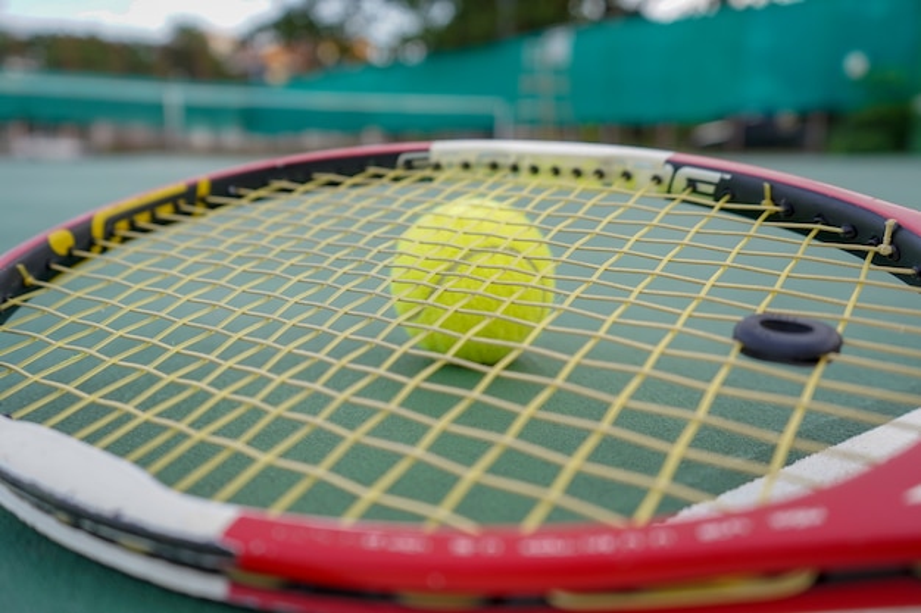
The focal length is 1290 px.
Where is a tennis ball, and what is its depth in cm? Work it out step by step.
Location: (473, 280)
Edges: (409, 334), (534, 227)
Apparent size = sqrt((534 - 409)^2 + (334 - 227)^2) = 165 px
True size: about 6.6 cm
Depth = focal length * true size / apparent size = 1290 * 6.6 / 165 = 51.6 cm
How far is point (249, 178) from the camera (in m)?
0.60
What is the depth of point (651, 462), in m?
0.45
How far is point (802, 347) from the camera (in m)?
0.41
